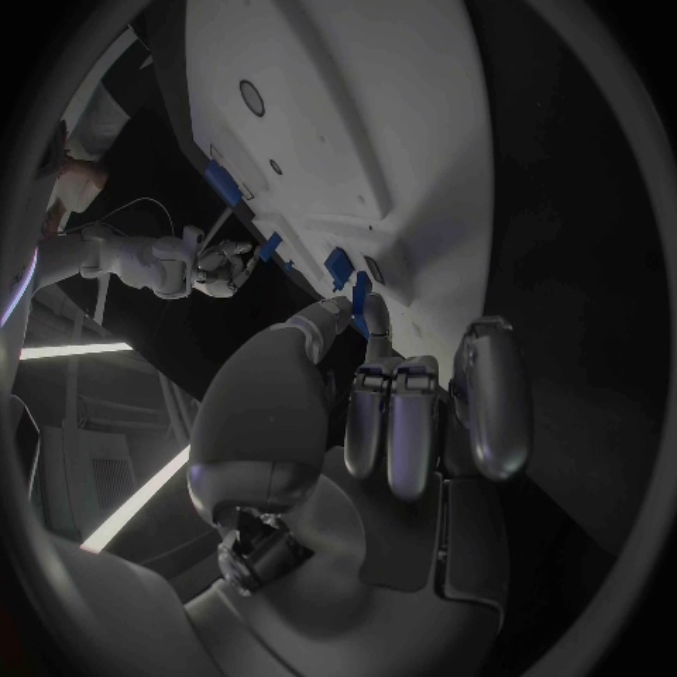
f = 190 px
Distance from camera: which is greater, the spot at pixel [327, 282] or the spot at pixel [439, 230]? spot at pixel [327, 282]
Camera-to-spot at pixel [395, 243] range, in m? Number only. 0.106
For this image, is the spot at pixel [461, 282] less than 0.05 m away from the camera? no
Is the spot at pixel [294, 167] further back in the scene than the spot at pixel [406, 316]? no
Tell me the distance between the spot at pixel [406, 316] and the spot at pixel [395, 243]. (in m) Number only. 0.086
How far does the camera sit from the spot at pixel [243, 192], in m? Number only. 0.183
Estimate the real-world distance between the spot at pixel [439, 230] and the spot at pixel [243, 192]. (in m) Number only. 0.216
